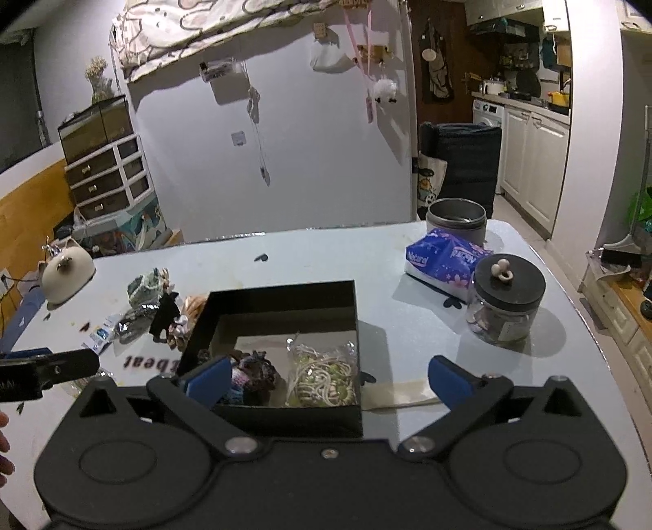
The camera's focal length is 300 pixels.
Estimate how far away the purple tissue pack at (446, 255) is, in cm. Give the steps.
Real size: about 8.1 cm
Opposite edges: (432, 285), (456, 236)
Size in the image = sqrt((456 - 432)^2 + (285 - 236)^2) = 55 px
Depth = focal length * real size / size in the image = 300 * 8.1 / 55 = 44.2 cm
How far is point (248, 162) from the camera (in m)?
1.14
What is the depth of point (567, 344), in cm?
31.9
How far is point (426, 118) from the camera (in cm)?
270.5
